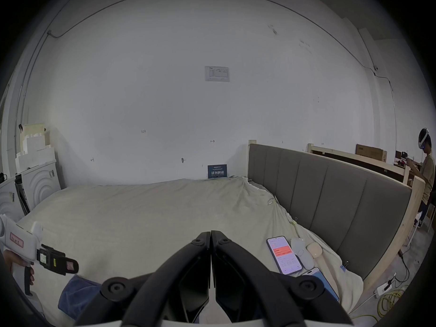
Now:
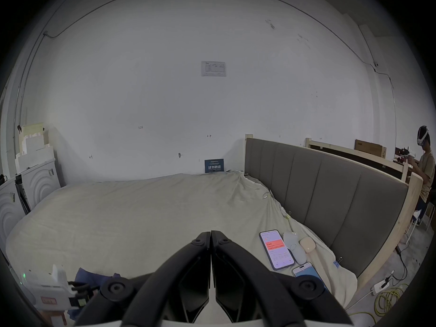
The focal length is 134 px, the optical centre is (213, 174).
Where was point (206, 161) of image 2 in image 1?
[209, 166]
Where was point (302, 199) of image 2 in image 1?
[308, 205]
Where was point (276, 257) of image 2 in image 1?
[284, 264]
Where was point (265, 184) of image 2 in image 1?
[270, 190]
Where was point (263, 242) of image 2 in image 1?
[271, 249]
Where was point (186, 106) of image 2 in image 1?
[190, 111]
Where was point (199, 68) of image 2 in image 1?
[203, 73]
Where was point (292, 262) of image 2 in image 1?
[300, 267]
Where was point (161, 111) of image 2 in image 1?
[164, 116]
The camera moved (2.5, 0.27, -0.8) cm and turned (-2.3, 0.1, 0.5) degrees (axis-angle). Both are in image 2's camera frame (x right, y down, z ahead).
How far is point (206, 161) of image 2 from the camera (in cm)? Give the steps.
Match in image 1: (209, 166)
Lens distortion: small
With the camera's turn undone = (209, 166) rotated by (2.3, -0.1, -0.5) degrees = (209, 161)
Parallax in x = 209 - 206 = 3 px, too small to triangulate
Estimated depth ≈ 122.2 cm
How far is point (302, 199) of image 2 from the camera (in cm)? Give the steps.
Match in image 1: (308, 205)
Lens distortion: too large to triangulate
Estimated depth ≈ 46.9 cm
